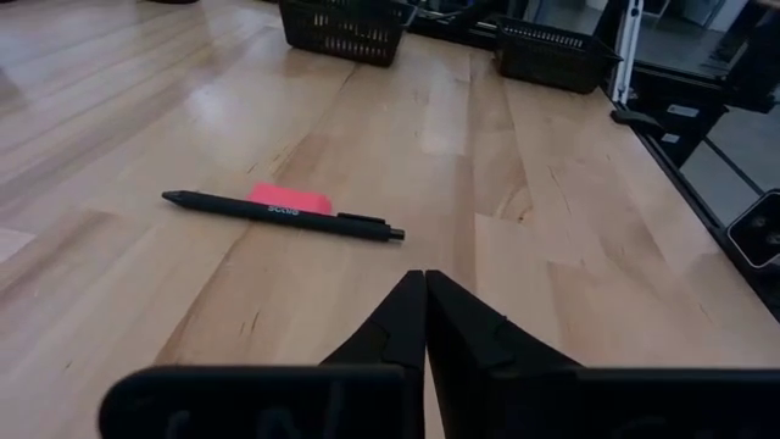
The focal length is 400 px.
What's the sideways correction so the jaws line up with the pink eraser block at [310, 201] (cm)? 6.3 cm to the left
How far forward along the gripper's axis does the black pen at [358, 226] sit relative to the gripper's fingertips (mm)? approximately 130 mm
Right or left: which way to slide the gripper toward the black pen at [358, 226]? left
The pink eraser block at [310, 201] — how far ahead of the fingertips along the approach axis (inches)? approximately 5.6 in
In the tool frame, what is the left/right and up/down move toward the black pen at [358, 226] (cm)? 3.1 cm to the left, 2.8 cm down
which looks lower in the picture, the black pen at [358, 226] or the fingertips the fingertips
